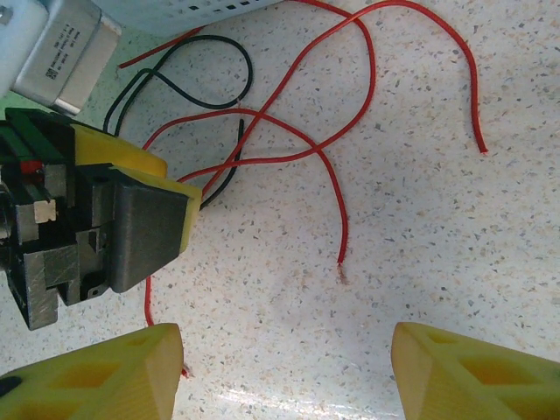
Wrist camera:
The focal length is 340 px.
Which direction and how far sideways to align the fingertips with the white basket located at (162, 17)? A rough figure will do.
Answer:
left by 9 centimetres
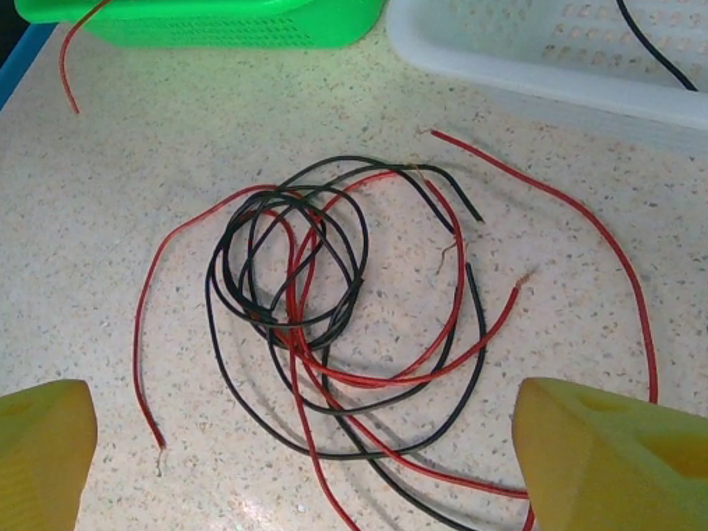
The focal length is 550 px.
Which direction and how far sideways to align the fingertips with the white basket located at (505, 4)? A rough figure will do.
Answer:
right by 12 centimetres
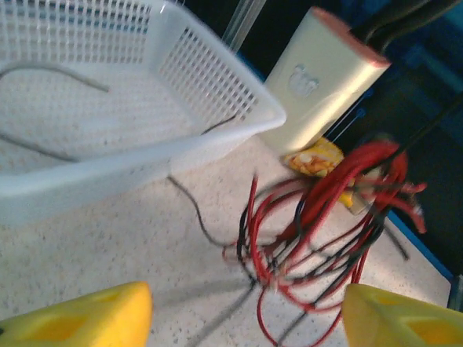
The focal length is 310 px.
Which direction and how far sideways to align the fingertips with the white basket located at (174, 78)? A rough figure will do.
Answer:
left by 11 centimetres
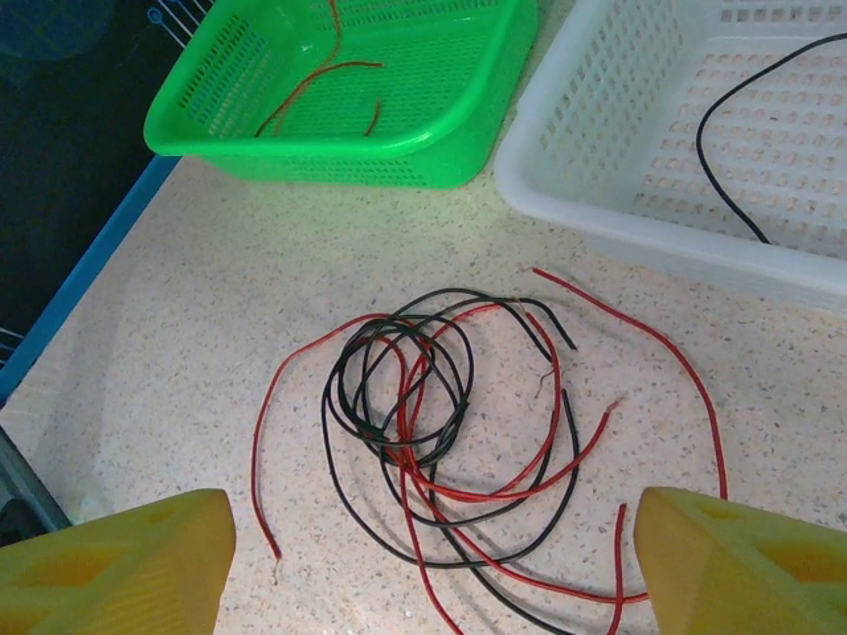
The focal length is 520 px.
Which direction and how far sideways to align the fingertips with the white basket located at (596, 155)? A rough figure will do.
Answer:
right by 11 centimetres
